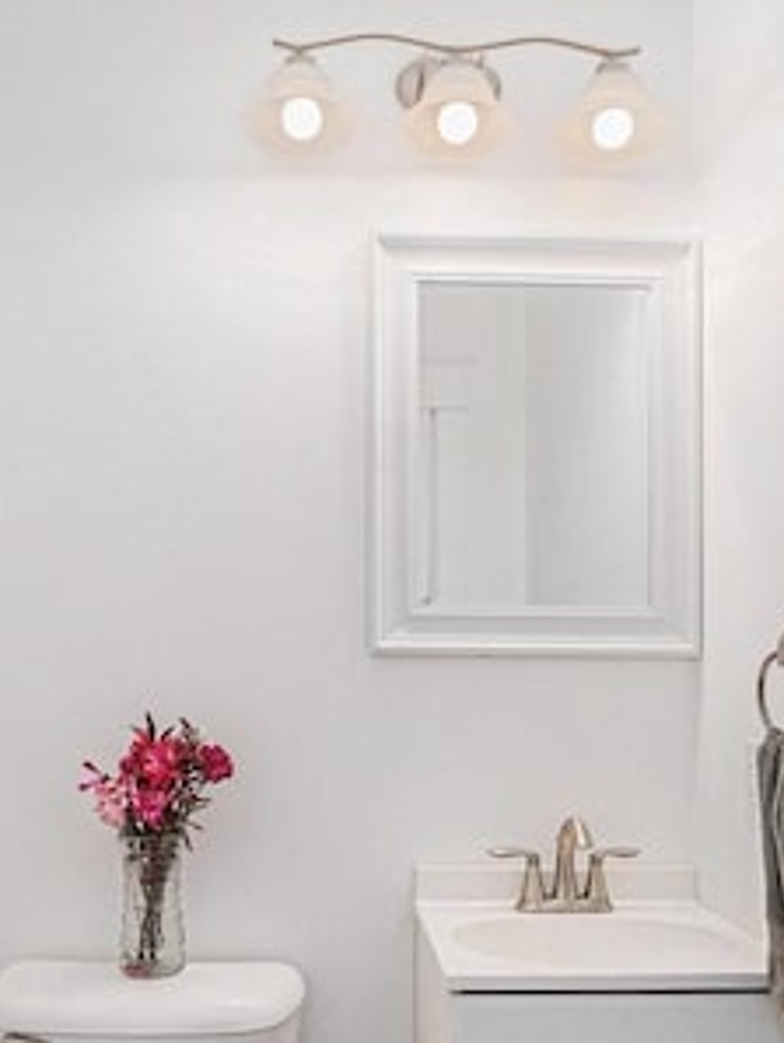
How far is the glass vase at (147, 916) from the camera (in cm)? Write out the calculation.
Edge pixels: (151, 836), (151, 979)
True size ~ 21.6 cm
Apparent size = 979 - 836 = 143 px
Focal length ~ 1280 px
Depth = focal length * true size / apparent size = 1280 * 21.6 / 143 = 193.3 cm
